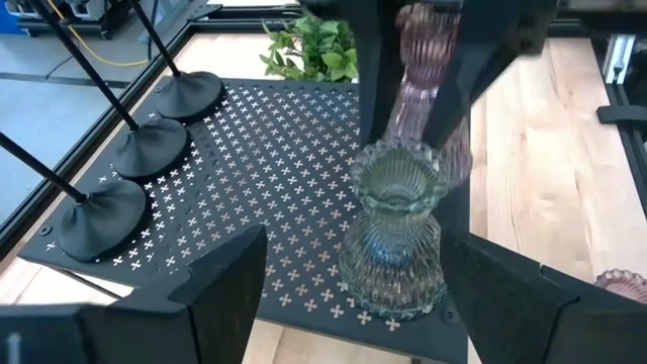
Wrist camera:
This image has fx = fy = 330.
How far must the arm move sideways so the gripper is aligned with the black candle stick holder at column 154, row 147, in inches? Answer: 6 left
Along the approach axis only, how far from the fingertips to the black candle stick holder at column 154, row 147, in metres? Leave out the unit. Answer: 0.18
